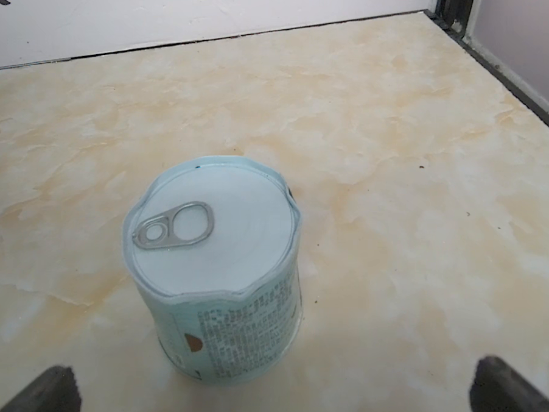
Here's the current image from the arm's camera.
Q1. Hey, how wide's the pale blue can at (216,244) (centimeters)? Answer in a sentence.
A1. Width-wise, the pale blue can at (216,244) comes in at 6.4 cm.

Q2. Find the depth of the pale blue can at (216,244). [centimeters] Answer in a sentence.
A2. Looking through the camera, the pale blue can at (216,244) is about 16.3 cm away.

